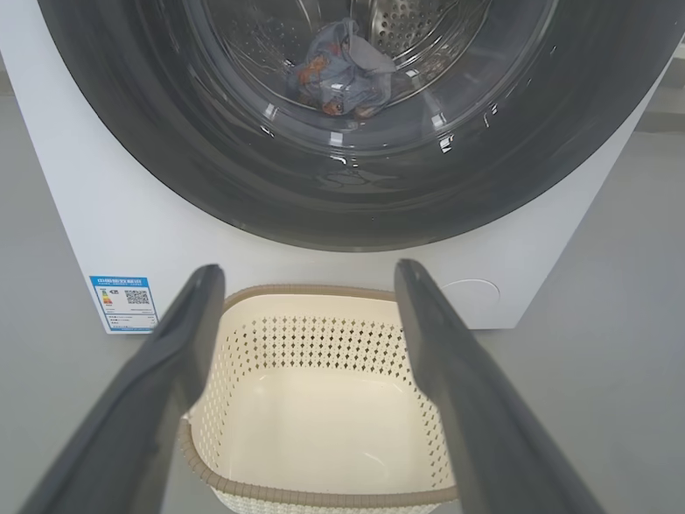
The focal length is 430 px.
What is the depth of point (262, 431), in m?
0.490
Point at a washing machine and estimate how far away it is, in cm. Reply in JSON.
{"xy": [335, 74], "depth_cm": 41.1}
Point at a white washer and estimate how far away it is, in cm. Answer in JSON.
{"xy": [144, 236], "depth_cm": 44.2}
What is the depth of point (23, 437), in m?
0.458
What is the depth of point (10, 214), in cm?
71.1
